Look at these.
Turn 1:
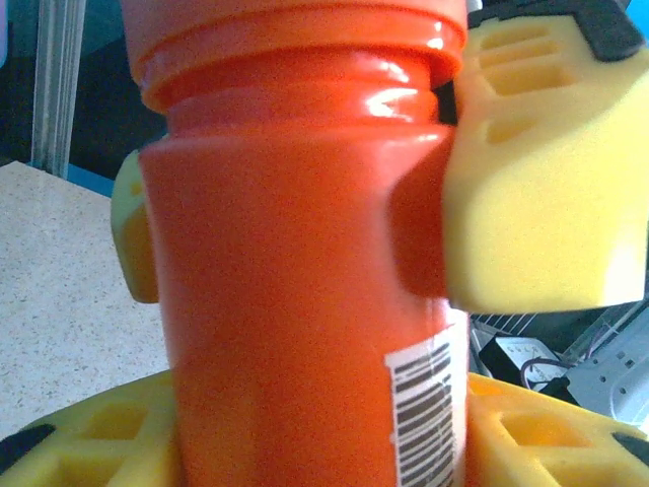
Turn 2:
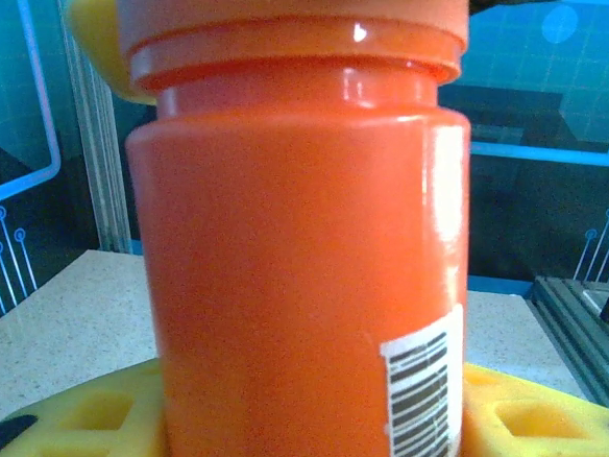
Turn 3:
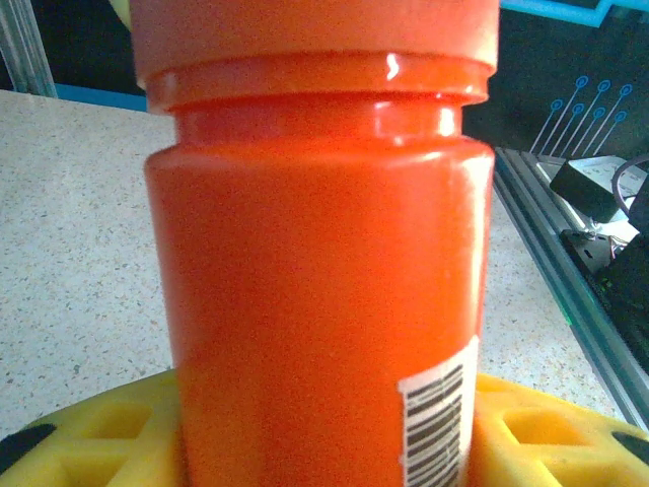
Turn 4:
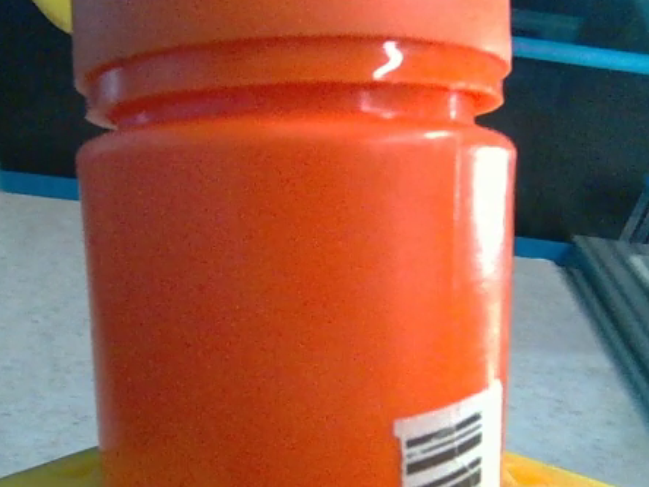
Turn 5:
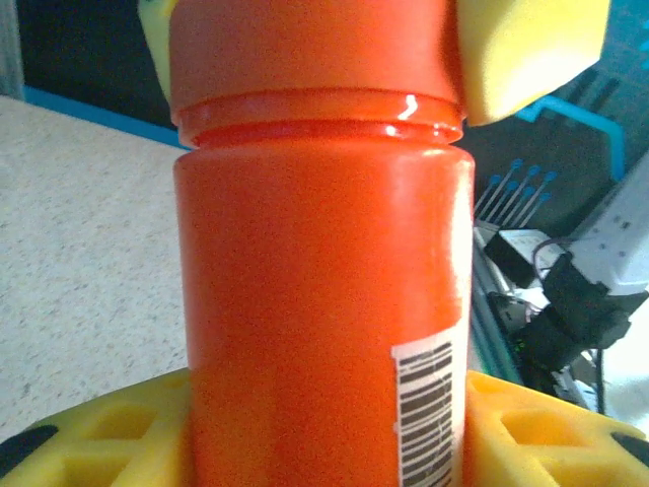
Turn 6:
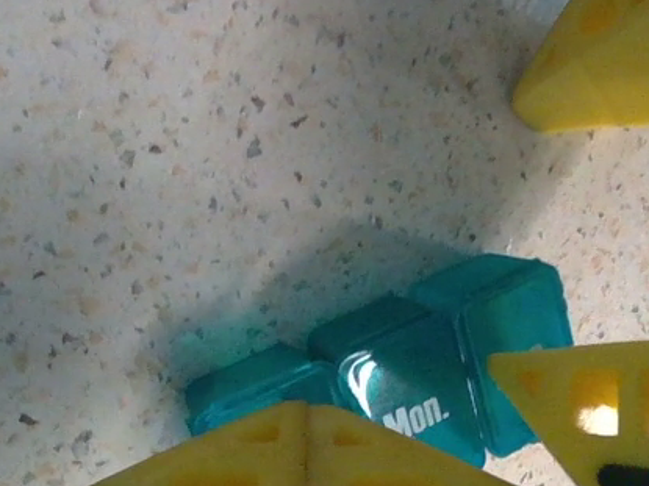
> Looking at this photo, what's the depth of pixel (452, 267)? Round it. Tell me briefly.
It's roughly 15 cm from the lens.
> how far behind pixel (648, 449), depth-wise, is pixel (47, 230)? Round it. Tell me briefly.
Pixel (47, 230) is farther by 2 cm.
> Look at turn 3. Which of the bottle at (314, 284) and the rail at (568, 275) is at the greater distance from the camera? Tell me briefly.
It would be the rail.
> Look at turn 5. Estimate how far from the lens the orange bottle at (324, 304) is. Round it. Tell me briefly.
I'd say 5 cm.
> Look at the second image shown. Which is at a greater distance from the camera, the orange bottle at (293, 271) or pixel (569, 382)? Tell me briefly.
Pixel (569, 382), by depth.
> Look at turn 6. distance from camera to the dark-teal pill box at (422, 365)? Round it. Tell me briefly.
About 13 cm from the camera.
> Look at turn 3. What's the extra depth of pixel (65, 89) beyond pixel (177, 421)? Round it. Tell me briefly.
Close to 54 cm.
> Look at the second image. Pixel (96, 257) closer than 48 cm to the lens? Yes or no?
No
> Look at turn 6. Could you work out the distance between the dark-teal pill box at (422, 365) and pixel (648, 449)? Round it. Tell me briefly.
That's roughly 5 cm.
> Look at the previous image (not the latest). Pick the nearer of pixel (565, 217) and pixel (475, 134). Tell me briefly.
Pixel (475, 134), by the look of it.
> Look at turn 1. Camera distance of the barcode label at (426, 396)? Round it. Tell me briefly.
About 5 cm from the camera.
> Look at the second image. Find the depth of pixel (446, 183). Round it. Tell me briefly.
I'd say 5 cm.
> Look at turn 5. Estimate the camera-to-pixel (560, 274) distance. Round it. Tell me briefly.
Looks like 43 cm.
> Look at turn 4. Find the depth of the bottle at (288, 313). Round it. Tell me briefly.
Roughly 5 cm.
